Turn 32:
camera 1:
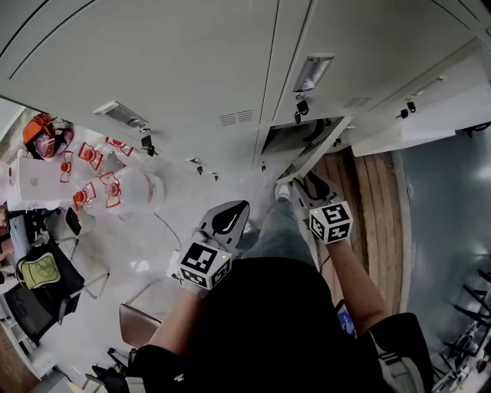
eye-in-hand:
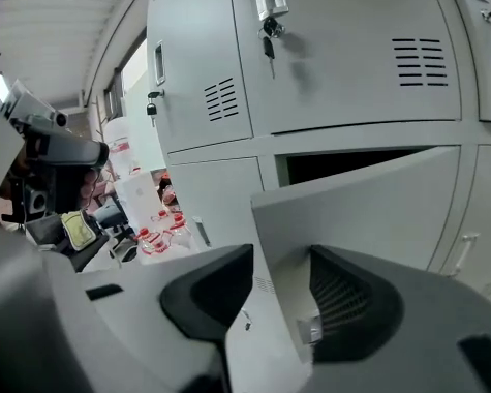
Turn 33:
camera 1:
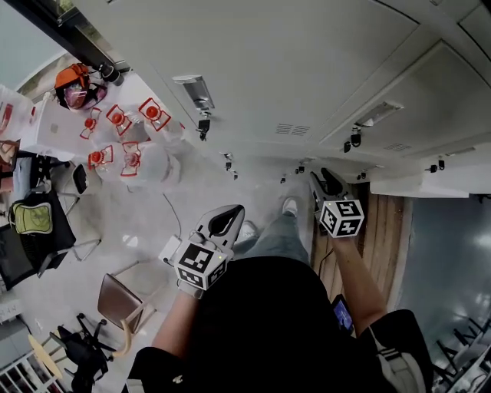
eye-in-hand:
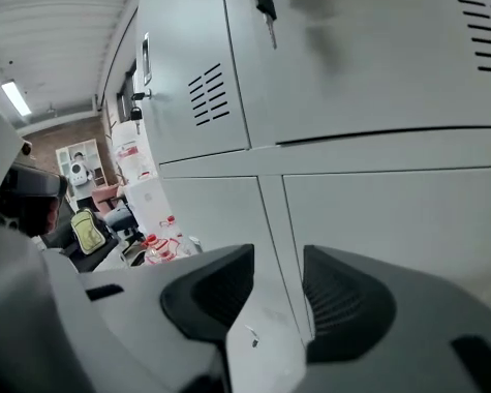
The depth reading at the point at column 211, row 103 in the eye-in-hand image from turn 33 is 16.7 cm.
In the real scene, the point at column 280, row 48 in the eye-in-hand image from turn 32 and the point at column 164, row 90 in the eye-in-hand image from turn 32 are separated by 28.3 cm, point to point.
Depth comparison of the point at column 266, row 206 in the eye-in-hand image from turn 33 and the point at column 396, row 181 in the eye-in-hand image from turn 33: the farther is the point at column 266, row 206 in the eye-in-hand image from turn 33.
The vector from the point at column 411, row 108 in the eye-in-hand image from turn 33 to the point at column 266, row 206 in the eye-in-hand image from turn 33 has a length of 16.7 cm.
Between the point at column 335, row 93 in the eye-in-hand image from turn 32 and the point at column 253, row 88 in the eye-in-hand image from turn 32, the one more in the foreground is the point at column 335, row 93 in the eye-in-hand image from turn 32.
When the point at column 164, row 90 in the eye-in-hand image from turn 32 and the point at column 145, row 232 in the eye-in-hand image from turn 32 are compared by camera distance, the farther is the point at column 145, row 232 in the eye-in-hand image from turn 32.
